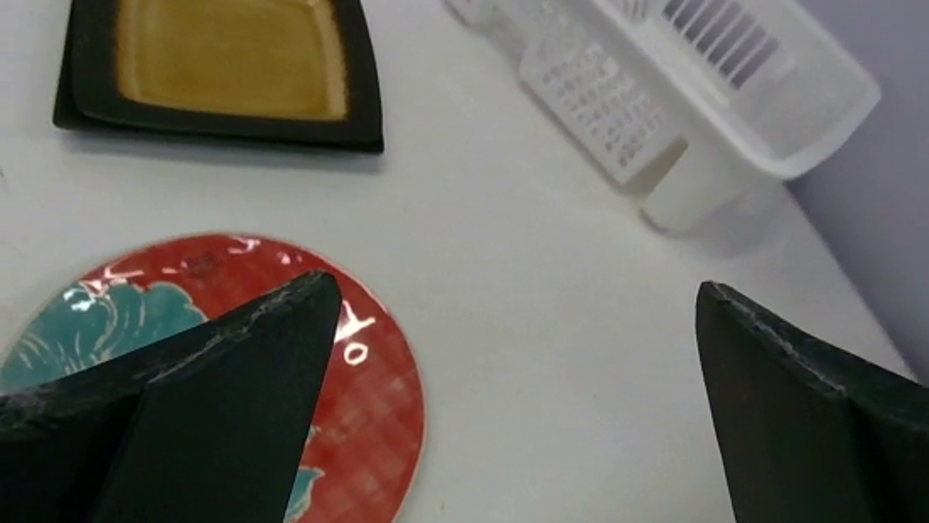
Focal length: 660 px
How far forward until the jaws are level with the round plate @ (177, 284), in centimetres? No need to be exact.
about 13 cm
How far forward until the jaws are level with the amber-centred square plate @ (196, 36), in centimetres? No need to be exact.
about 33 cm
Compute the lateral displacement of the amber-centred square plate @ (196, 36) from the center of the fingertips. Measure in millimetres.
249 mm left
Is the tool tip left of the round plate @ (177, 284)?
nope
